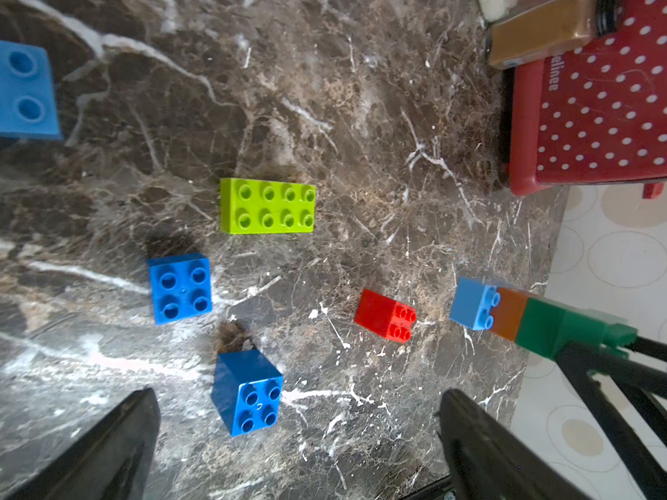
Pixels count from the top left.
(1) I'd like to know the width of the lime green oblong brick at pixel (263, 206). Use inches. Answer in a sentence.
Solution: To fit around the lime green oblong brick at pixel (263, 206), the fingers should spread 1.2 inches.
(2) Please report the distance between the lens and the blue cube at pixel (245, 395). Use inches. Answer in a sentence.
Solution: The blue cube at pixel (245, 395) has a depth from the camera of 6.7 inches.
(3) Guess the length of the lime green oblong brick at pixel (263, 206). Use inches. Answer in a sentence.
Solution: In real life, the lime green oblong brick at pixel (263, 206) is about 2.6 inches long.
